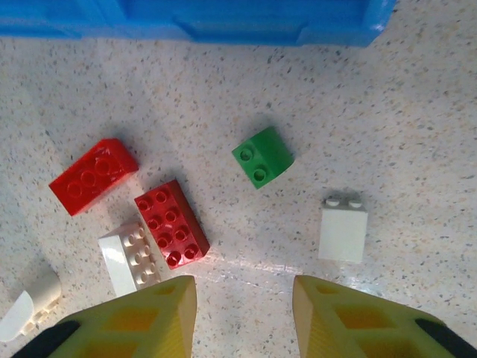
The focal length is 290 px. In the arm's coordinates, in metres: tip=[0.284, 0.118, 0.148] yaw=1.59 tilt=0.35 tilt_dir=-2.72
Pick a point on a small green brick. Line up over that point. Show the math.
Small green brick: at (264, 156)
Going straight down, the gripper lands at: (268, 202)
Gap right in the picture ≈ 0.000 m
Gap up in the picture ≈ 0.037 m
Picture right, in the arm's axes = (cos(yaw), sin(yaw)) = (cos(1.59), sin(1.59)) = (-0.019, 1.000)
Picture up, in the arm's axes = (-sin(yaw), cos(yaw)) = (-1.000, -0.019)
Move = gap right * picture right + gap up * picture up = 0.000 * (-0.019, 1.000) + 0.037 * (-1.000, -0.019) = (-0.037, -0.001) m
New position = tip + move = (0.284, 0.118) + (-0.037, -0.001) = (0.247, 0.117) m
Length of the move = sqrt((-0.037)^2 + (-0.001)^2) = 0.037 m
Lined up to begin with (within 0.02 m)? 0.037 >= 0.02, so no
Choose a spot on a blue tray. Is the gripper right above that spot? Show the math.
Blue tray: at (277, 22)
Going straight down, the gripper lands at: (268, 202)
Gap right in the picture ≈ 0.009 m
Gap up in the picture ≈ 0.111 m
Picture right, in the arm's axes = (cos(yaw), sin(yaw)) = (cos(1.59), sin(1.59)) = (-0.019, 1.000)
Picture up, in the arm's axes = (-sin(yaw), cos(yaw)) = (-1.000, -0.019)
Move = gap right * picture right + gap up * picture up = 0.009 * (-0.019, 1.000) + 0.111 * (-1.000, -0.019) = (-0.111, 0.007) m
New position = tip + move = (0.284, 0.118) + (-0.111, 0.007) = (0.173, 0.125) m
Length of the move = sqrt((-0.111)^2 + 0.007^2) = 0.111 m
Lined up (within 0.02 m)? 0.111 >= 0.02, so no
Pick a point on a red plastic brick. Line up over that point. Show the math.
Red plastic brick: at (106, 165)
Going straight down, the gripper lands at: (268, 202)
Gap right in the picture ≈ -0.120 m
Gap up in the picture ≈ 0.030 m
Picture right, in the arm's axes = (cos(yaw), sin(yaw)) = (cos(1.59), sin(1.59)) = (-0.019, 1.000)
Picture up, in the arm's axes = (-sin(yaw), cos(yaw)) = (-1.000, -0.019)
Move = gap right * picture right + gap up * picture up = -0.120 * (-0.019, 1.000) + 0.030 * (-1.000, -0.019) = (-0.028, -0.121) m
New position = tip + move = (0.284, 0.118) + (-0.028, -0.121) = (0.256, -0.003) m
Length of the move = sqrt((-0.028)^2 + (-0.121)^2) = 0.124 m
Lined up to begin with (within 0.02 m)? 0.124 >= 0.02, so no
